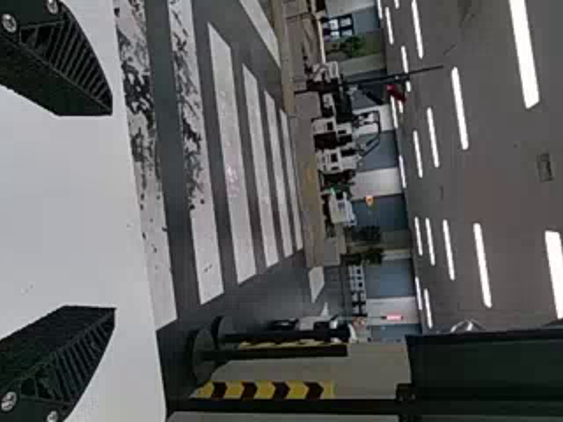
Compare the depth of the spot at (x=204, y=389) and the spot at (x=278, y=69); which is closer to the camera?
That would be the spot at (x=204, y=389).
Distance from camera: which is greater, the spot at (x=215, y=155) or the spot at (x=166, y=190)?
The farther one is the spot at (x=215, y=155).
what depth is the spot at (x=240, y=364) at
The depth is 2.56m.
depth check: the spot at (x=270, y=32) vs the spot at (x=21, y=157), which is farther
The spot at (x=270, y=32) lies farther out.
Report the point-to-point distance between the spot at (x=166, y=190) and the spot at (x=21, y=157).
roughly 1.83m
